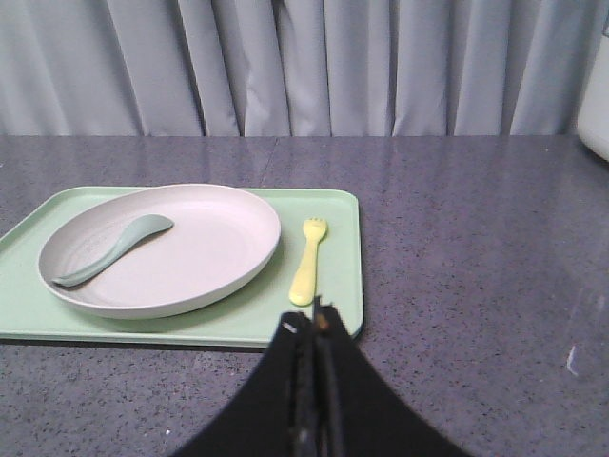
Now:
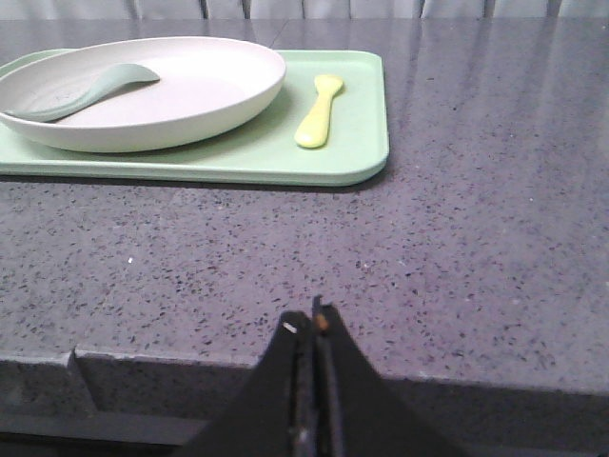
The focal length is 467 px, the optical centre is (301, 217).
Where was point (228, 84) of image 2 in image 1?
[231, 228]
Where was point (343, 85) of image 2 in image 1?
[327, 229]
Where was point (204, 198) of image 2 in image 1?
[218, 363]
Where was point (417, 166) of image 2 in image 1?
[386, 323]
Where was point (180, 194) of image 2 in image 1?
[199, 359]
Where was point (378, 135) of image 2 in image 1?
[355, 290]
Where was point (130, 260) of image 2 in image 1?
[167, 432]
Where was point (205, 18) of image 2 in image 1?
[204, 135]
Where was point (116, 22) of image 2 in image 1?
[125, 140]
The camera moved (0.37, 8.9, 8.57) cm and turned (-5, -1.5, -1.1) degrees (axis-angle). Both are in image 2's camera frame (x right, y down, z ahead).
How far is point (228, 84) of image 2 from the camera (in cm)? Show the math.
Match in image 1: (231, 228)
Lens distortion: small
With the camera's turn undone = (231, 228) rotated by (5, 1.5, 1.1) degrees = (244, 186)
Shift in y = 186 - 84 = 102 px
Pixels from centre = 186 - 217 = -31 px
Depth = (focal length × move down - pixels from centre × move ahead) / shift = (467 × 8.9 - (-31) × 8.57) / 102 = (4156.3 - (-265.67)) / 102 = 4421.97 / 102 = 43.4 cm
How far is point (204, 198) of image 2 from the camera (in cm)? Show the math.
Match in image 1: (218, 363)
Lens distortion: small
With the camera's turn undone = (218, 363) rotated by (5, 1.5, 1.1) degrees = (230, 317)
Shift in y = 317 - 198 = 119 px
Pixels from centre = 317 - 217 = 100 px
Depth = (focal length × move down - pixels from centre × move ahead) / shift = (467 × 8.9 - 100 × 8.57) / 119 = (4156.3 - 857) / 119 = 3299.3 / 119 = 27.7 cm
